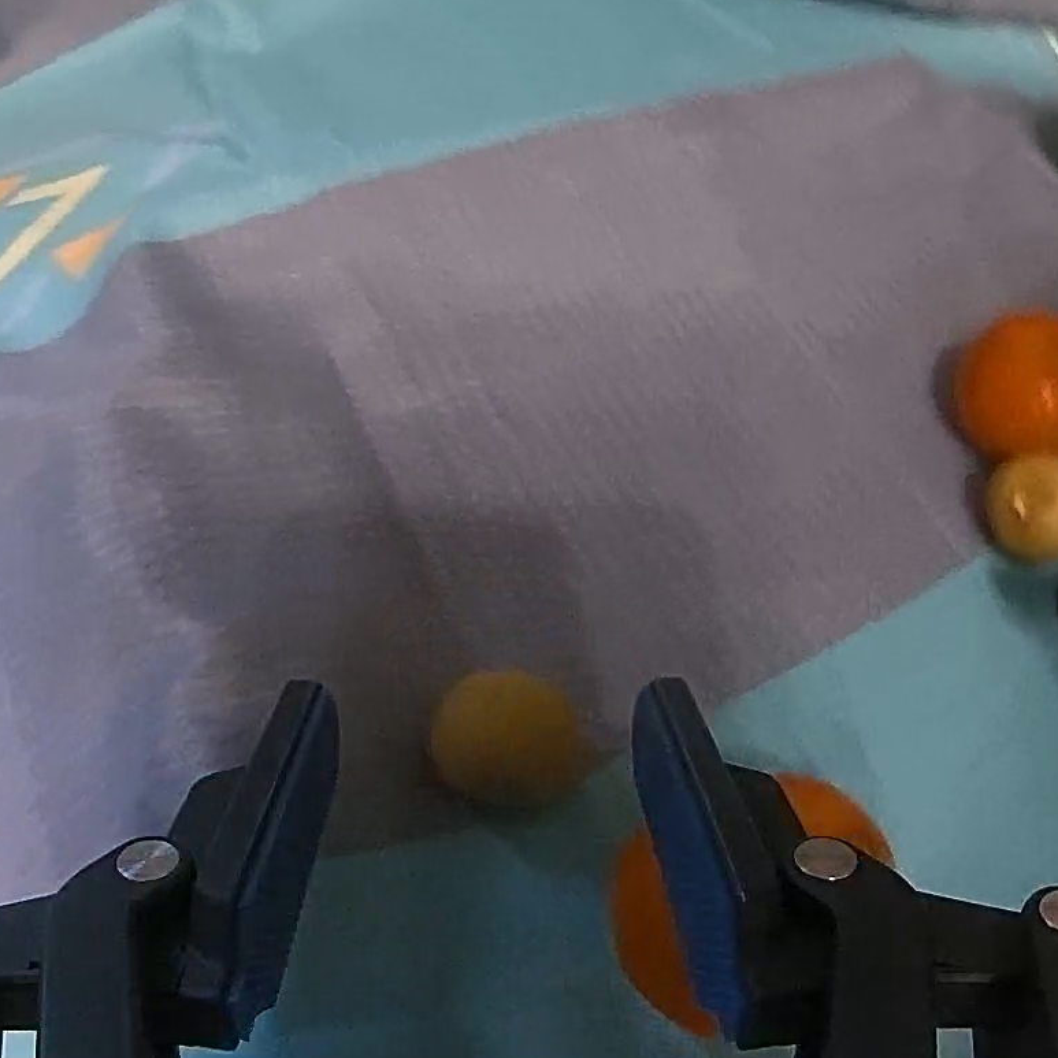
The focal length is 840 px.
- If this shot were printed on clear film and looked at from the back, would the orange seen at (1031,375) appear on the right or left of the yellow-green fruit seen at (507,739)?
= left
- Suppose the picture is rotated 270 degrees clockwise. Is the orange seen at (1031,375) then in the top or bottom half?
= top
